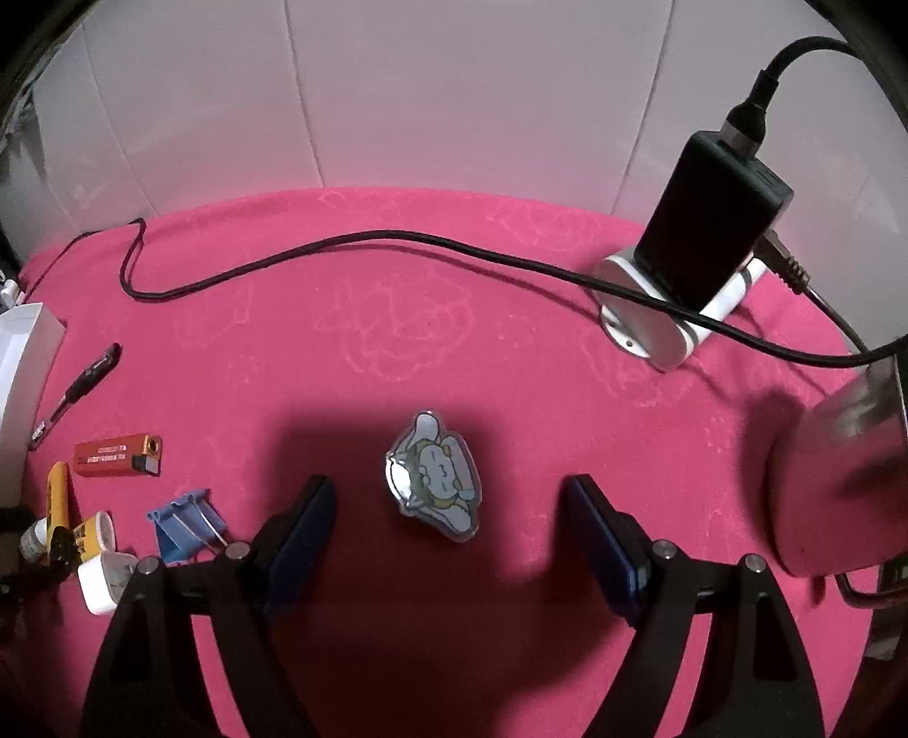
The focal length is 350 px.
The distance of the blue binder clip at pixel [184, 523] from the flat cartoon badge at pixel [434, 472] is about 9.4 cm.
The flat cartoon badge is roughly 3.5 cm across.
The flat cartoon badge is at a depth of 10.7 cm.
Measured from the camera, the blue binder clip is 9.0 cm away.
